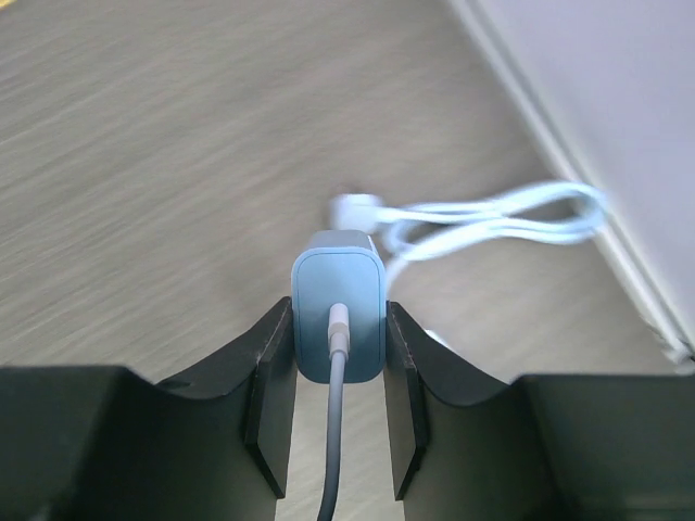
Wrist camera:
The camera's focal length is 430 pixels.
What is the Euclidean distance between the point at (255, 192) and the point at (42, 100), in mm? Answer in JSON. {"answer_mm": 185}
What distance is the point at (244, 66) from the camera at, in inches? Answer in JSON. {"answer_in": 13.8}
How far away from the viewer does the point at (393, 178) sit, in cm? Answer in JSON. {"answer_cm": 34.9}
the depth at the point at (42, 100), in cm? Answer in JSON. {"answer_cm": 33.6}
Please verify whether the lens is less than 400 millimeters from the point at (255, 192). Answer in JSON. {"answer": true}
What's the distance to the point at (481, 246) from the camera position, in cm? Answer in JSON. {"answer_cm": 34.8}
